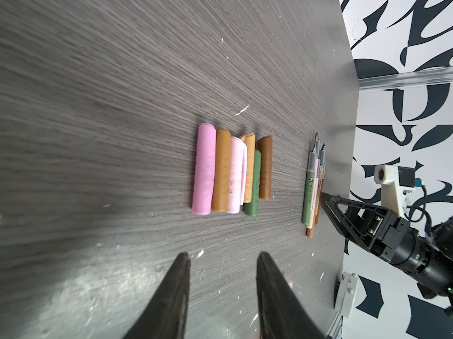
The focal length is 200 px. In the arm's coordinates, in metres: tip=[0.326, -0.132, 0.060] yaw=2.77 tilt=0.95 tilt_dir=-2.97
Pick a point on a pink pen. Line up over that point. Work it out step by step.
Pink pen: pixel (207, 133)
Where the gripper would land: (158, 235)
Gap right in the picture ≈ 0.032 m
Gap up in the picture ≈ 0.059 m
Picture right, in the arm's axes = (cos(yaw), sin(yaw)) = (cos(2.77), sin(2.77)) = (-0.932, 0.363)
Picture up, in the arm's axes = (-sin(yaw), cos(yaw)) = (-0.363, -0.932)
Move = gap right × picture right + gap up × picture up = 0.032 × (-0.932, 0.363) + 0.059 × (-0.363, -0.932) = (-0.051, -0.043) m
Target = tip + move = (0.326, -0.132) + (-0.051, -0.043) = (0.275, -0.175) m
Distance to move = √((-0.051)² + (-0.043)²) = 0.067 m
Lined up already (within 0.02 m)? 0.067 ≥ 0.02, so no
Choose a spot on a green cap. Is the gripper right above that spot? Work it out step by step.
Green cap: pixel (250, 207)
Where the gripper would land: (158, 235)
Gap right in the picture ≈ 0.090 m
Gap up in the picture ≈ -0.003 m
Picture right, in the arm's axes = (cos(yaw), sin(yaw)) = (cos(2.77), sin(2.77)) = (-0.932, 0.363)
Picture up, in the arm's axes = (-sin(yaw), cos(yaw)) = (-0.363, -0.932)
Move = gap right × picture right + gap up × picture up = 0.090 × (-0.932, 0.363) + (-0.003) × (-0.363, -0.932) = (-0.083, 0.035) m
Target = tip + move = (0.326, -0.132) + (-0.083, 0.035) = (0.243, -0.097) m
Distance to move = √((-0.083)² + 0.035²) = 0.090 m
Lined up (within 0.02 m)? 0.090 ≥ 0.02, so no
